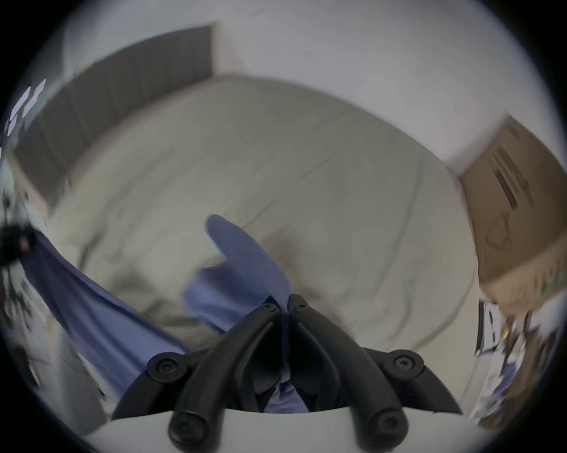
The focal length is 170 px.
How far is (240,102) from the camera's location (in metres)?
0.47

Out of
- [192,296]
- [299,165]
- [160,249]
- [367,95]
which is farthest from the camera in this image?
[367,95]

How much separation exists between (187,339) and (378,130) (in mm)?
769

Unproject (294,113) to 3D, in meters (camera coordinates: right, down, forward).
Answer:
(0.036, -0.357, 0.452)

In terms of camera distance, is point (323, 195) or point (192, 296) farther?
point (323, 195)

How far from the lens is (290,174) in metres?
0.31

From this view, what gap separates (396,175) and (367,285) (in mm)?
320

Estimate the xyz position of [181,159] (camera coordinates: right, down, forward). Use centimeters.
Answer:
(-22.7, -15.1, 31.1)

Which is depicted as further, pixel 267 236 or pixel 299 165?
pixel 299 165

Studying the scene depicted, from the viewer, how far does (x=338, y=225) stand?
0.27m

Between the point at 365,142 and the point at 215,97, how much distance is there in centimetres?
58.4

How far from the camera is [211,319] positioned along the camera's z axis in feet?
0.57

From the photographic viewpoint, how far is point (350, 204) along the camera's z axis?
11.58 inches

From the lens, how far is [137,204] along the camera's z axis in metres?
0.25

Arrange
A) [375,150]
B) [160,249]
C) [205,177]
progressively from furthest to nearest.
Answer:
[375,150] → [205,177] → [160,249]

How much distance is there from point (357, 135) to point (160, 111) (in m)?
0.76

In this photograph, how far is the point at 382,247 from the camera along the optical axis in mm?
259

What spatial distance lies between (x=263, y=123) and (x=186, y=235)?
351 millimetres

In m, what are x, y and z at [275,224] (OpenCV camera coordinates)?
(-0.012, -0.003, 0.258)

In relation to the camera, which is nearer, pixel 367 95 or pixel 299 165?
pixel 299 165

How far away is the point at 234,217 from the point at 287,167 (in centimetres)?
14.9

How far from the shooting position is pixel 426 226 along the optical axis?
296 millimetres

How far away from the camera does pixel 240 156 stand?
0.32 meters
